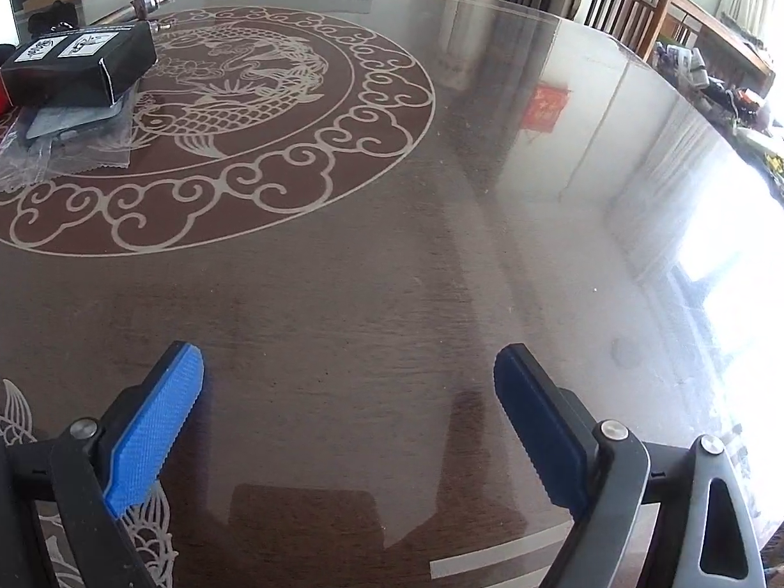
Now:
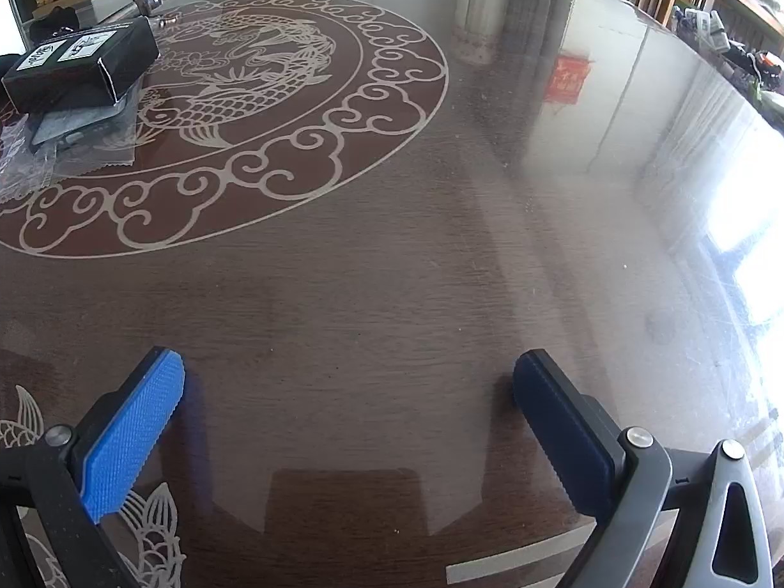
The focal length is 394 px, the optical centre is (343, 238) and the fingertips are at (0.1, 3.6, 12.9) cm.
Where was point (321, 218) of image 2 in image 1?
[312, 232]
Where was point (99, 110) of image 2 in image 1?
[95, 111]
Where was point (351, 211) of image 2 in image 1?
[340, 227]
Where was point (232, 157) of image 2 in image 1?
[226, 168]
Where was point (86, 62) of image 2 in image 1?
[87, 61]
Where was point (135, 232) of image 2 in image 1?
[129, 234]
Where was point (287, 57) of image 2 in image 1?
[281, 73]
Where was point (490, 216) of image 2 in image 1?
[469, 237]
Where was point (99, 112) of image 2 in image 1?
[95, 113]
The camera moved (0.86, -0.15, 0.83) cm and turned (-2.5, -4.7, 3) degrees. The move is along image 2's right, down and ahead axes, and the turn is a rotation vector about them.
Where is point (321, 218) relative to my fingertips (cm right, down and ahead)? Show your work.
Same point in image 1: (312, 232)
Lens distortion: small
With the camera's turn undone = (312, 232) rotated by (2.5, 4.7, -3) degrees = (344, 216)
Disparity in x = 344 - 321 = 23 px
Pixels from centre = 344 - 343 = 1 px
Depth = (focal length · move right - pixels from centre · move ahead) / disparity = (394 · 0.86 - 1 · 0.83) / 23 = (338.84 - 0.83) / 23 = 338.01 / 23 = 14.7 cm
Right of the camera = (x - centre x) · depth / focal length = (321 - 343) · 14.7 / 394 = -0.8 cm
Down from the camera = (y - centre y) · depth / focal length = (218 - 238) · 14.7 / 394 = -0.7 cm
From the fingertips = (right, down, depth) - fingertips = (-0.8, -0.7, 14.7) - (0.1, 3.6, 12.9) = (-0.9, -4.3, 1.8) cm
Between the fingers? no
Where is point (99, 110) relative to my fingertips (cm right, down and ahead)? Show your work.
Same point in image 1: (95, 111)
Lens distortion: too large to triangulate
Estimated depth ≈ 19.3 cm
Right of the camera ≈ -14.5 cm
Down from the camera ≈ -7.6 cm
From the fingertips = (right, down, depth) - fingertips = (-14.5, -7.6, 19.3) - (0.1, 3.6, 12.9) = (-14.6, -11.2, 6.4) cm
Between the fingers? no
